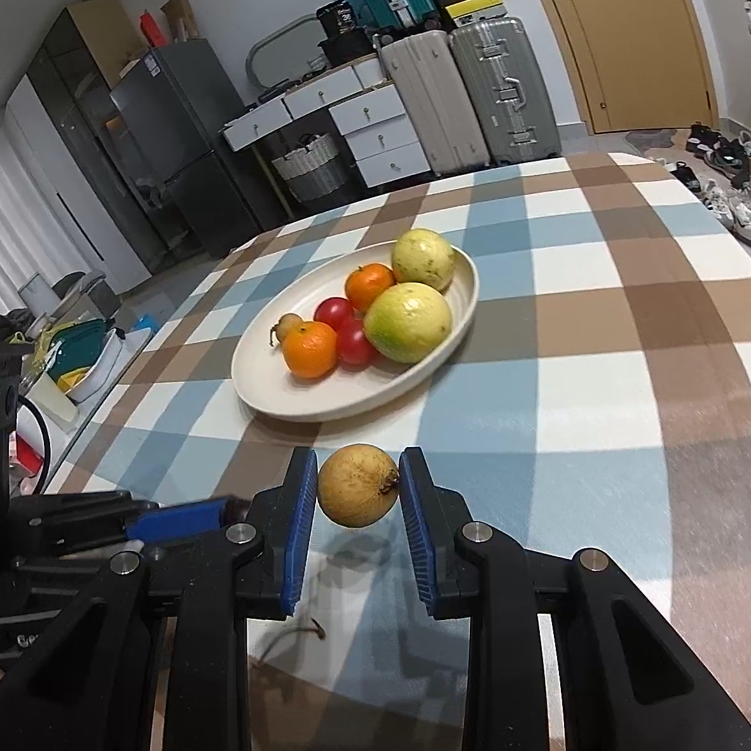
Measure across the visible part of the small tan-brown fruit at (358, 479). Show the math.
Physical size: about 2.8 cm
Opposite edges: (358, 444), (358, 528)
Size in the image = 528 - 444 = 84 px
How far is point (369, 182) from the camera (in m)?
1.837
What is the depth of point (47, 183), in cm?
226.6
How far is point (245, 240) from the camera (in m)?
2.256
